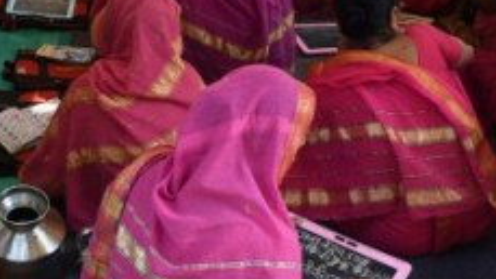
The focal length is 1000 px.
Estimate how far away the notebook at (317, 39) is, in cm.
503.1
